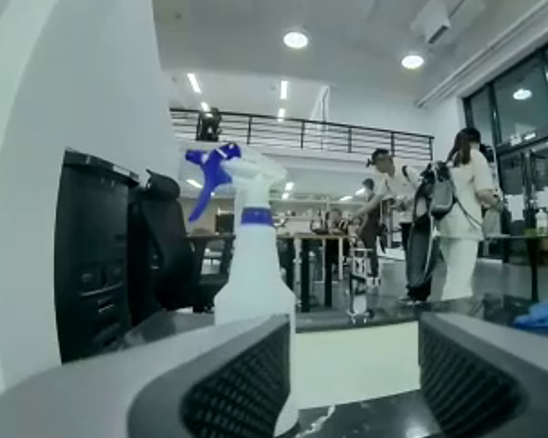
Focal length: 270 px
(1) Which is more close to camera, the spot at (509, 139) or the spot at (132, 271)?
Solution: The spot at (132, 271)
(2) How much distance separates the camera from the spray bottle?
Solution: Roughly 0.26 m
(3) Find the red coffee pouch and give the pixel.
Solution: Not found
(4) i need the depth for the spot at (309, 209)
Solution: Roughly 6.40 m
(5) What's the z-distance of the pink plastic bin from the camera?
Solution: No pink plastic bin in this image
